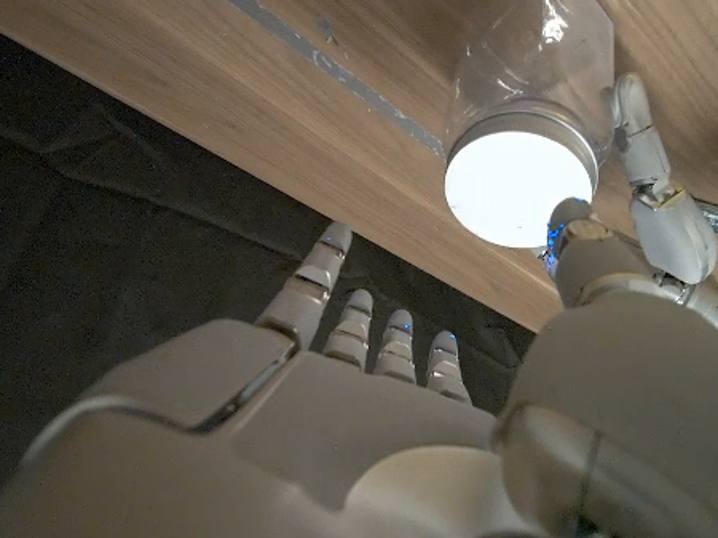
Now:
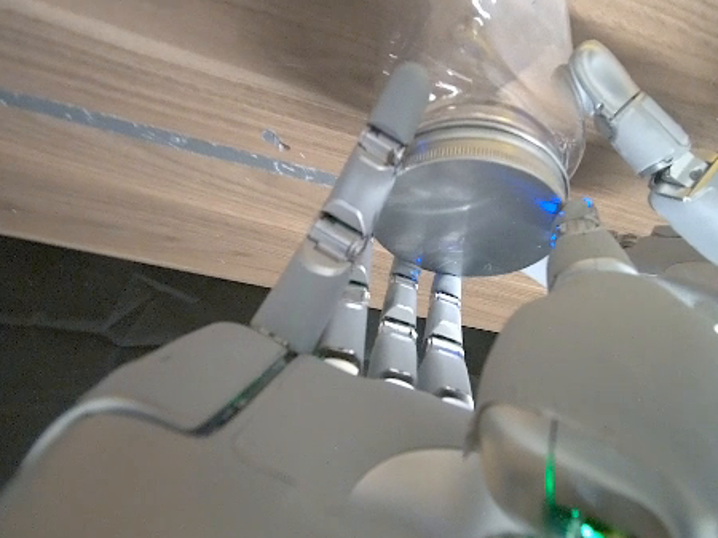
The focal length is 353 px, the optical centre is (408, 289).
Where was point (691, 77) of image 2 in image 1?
[674, 126]
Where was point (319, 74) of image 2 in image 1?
out of view
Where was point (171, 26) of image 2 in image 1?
out of view
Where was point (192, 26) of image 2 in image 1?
out of view
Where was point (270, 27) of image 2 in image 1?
out of view
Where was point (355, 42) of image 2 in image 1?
out of view
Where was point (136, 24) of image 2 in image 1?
out of view
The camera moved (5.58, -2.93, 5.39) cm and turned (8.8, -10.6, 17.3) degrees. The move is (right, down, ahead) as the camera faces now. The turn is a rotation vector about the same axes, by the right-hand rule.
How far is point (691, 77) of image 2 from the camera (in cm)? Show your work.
Same point in image 1: (674, 126)
Lens distortion: small, but non-square pixels can throw off triangulation
Depth: about 18.8 cm
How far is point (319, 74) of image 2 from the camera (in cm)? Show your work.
Same point in image 1: out of view, so can't triangulate
Depth: about 20.2 cm
